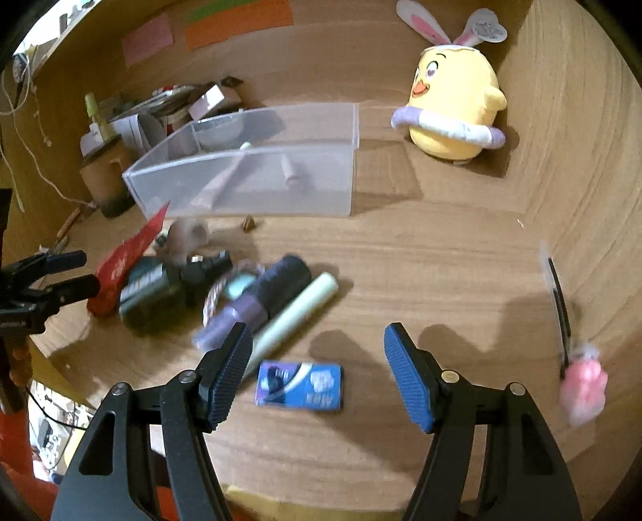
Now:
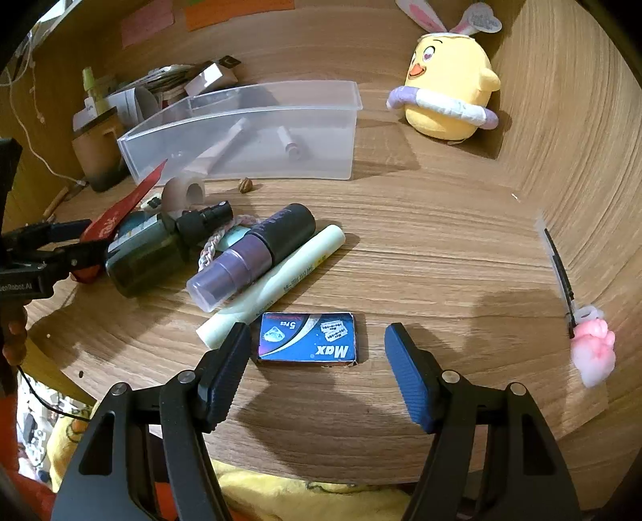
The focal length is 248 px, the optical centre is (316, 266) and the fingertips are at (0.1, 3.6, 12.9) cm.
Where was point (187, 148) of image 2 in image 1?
[192, 178]
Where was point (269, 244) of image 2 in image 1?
[264, 302]
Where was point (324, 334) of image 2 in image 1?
[313, 384]
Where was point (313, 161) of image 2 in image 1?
[313, 196]
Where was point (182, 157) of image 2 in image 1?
[187, 187]
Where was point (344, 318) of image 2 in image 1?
[333, 370]
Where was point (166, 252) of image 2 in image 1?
[173, 300]
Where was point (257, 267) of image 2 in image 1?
[254, 322]
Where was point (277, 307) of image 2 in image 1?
[273, 356]
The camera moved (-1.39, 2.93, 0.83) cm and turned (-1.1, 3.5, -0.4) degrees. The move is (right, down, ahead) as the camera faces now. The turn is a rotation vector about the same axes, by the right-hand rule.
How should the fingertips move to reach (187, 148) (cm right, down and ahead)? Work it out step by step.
Same point in image 1: (192, 178)
Lens distortion: too large to triangulate
Depth by eye ≈ 20.2 cm
Right of the camera ≈ -12.8 cm
Down from the camera ≈ -11.7 cm
From the fingertips = (right, down, depth) - fingertips = (-12.8, -11.7, 20.2) - (0.1, 3.6, 12.9) = (-12.9, -15.3, 7.3) cm
Between the fingers? no
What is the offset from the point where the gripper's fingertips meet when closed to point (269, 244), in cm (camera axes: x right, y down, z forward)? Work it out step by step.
Same point in image 1: (264, 302)
Lens distortion: small
Corrected for the turn = (264, 302) rotated by (1.1, -3.5, 0.4) degrees = (248, 297)
Disparity in y = 297 - 244 = 53 px
Pixels from centre = 297 - 266 = 31 px
Depth = (focal length × move down - pixels from centre × move ahead) / disparity = (248 × 2.93 - 31 × 0.83) / 53 = (726.64 - 25.73) / 53 = 700.91 / 53 = 13.2 cm
Right of the camera = (x - centre x) × depth / focal length = (269 - 316) × 13.2 / 248 = -2.5 cm
Down from the camera = (y - centre y) × depth / focal length = (244 - 266) × 13.2 / 248 = -1.2 cm
From the fingertips = (right, down, depth) - fingertips = (-2.5, -1.2, 13.2) - (0.1, 3.6, 12.9) = (-2.6, -4.8, 0.3) cm
Between the fingers? no
